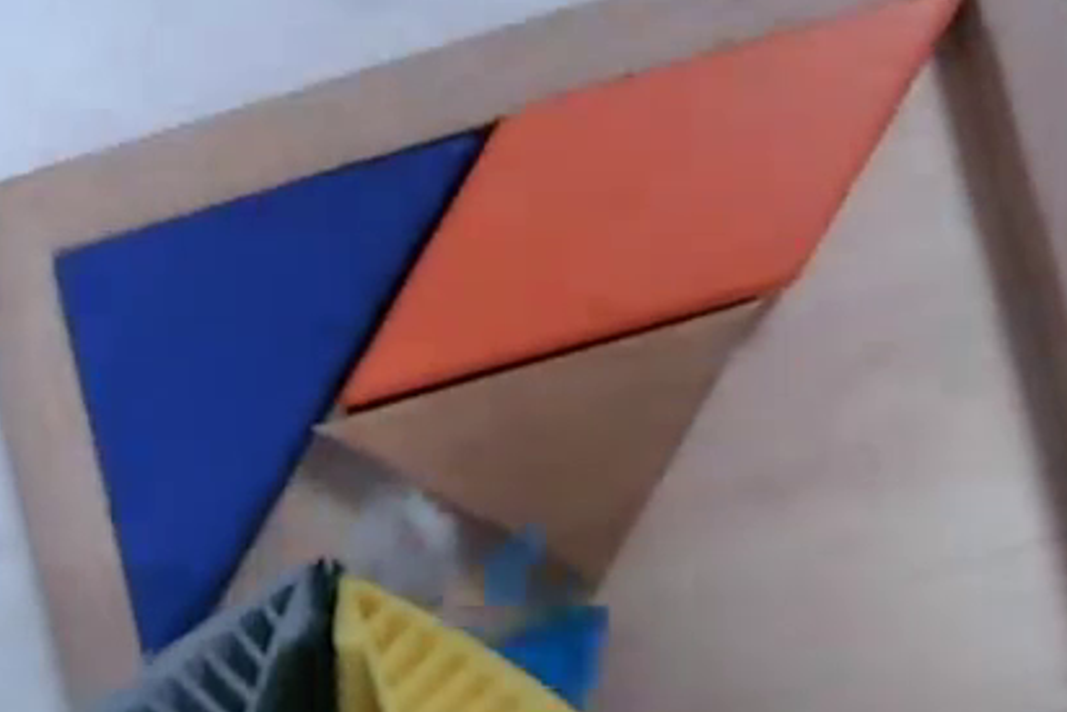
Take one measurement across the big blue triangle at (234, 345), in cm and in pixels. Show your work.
Actual size ≈ 3.3 cm
Edge pixels: (74, 252), (329, 401)
Size in the image = √((329 - 74)² + (401 - 252)²) = 295 px
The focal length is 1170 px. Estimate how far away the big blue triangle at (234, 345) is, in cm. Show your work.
Depth = focal length · actual size / size in the image = 1170 · 3.3 / 295 = 13.1 cm
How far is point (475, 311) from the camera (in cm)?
12.3
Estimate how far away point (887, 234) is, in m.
0.13
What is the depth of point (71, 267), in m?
0.13
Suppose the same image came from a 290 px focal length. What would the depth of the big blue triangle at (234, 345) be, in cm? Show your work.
Depth = focal length · actual size / size in the image = 290 · 3.3 / 295 = 3.2 cm
